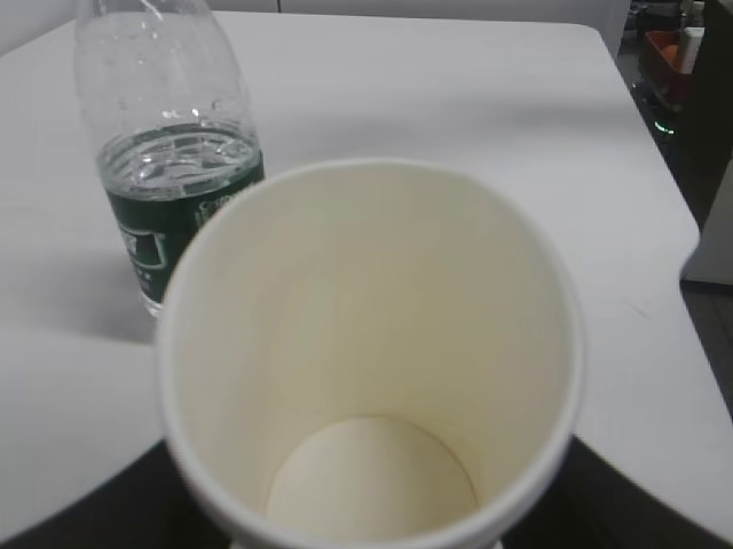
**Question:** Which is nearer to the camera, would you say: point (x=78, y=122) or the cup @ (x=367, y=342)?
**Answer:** The cup @ (x=367, y=342).

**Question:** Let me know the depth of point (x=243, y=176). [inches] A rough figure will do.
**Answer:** 9 in.

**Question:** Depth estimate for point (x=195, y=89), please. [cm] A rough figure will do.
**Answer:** 20 cm.

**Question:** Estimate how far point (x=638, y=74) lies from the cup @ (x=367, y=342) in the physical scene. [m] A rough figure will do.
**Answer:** 2.47 m.

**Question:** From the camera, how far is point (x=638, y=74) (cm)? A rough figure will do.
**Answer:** 224 cm.

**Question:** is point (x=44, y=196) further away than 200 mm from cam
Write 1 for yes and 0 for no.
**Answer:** 1

